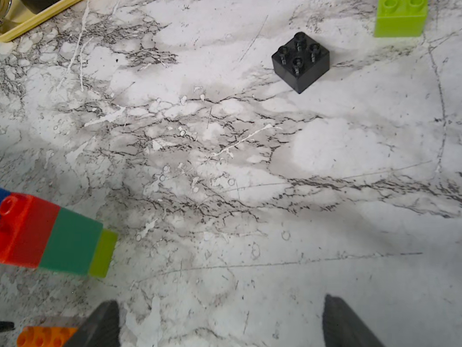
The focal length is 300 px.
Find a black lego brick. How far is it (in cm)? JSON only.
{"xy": [300, 59], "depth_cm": 22.5}
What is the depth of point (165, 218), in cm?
23.0
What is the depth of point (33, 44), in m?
0.408
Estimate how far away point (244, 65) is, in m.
0.269
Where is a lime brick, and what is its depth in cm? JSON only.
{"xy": [403, 0], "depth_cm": 21.9}
